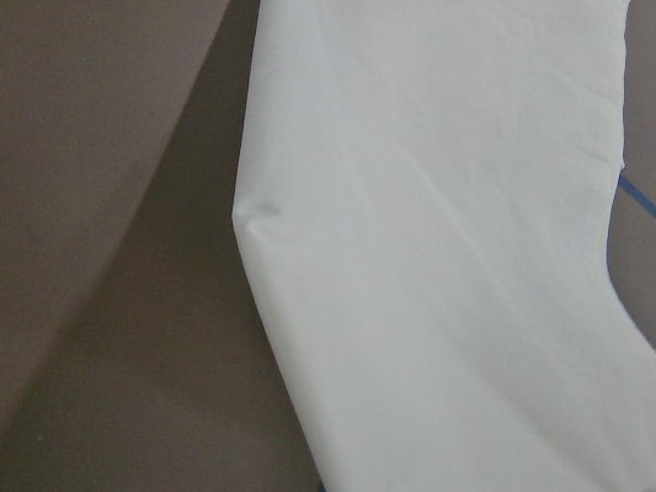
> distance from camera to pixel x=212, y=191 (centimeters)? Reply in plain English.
Pixel x=212, y=191 is at a depth of 26.6cm.
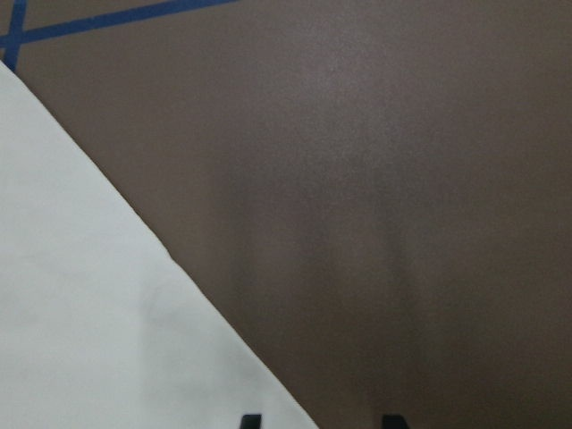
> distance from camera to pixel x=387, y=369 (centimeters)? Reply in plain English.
Pixel x=387, y=369 is at a depth of 16.5cm.
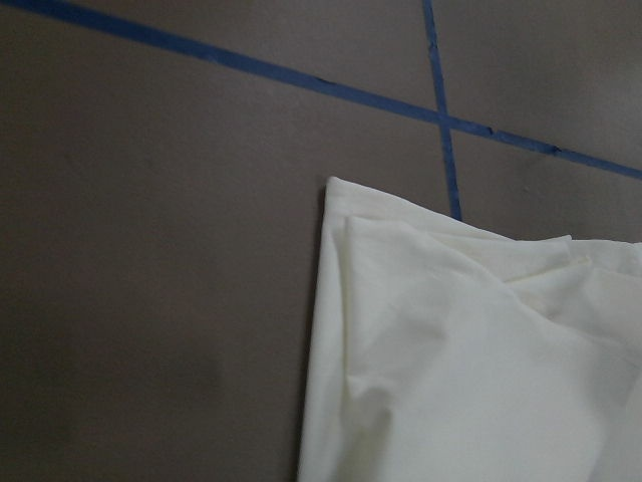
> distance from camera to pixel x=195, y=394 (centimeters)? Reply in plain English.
Pixel x=195, y=394 is at a depth of 22.3cm.
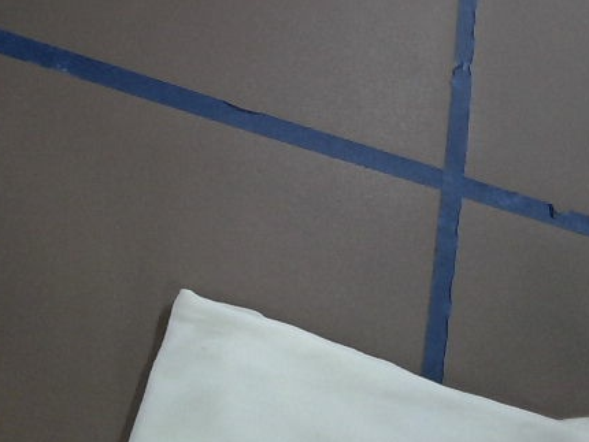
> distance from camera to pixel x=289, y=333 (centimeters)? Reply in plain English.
Pixel x=289, y=333 is at a depth of 22.6cm.
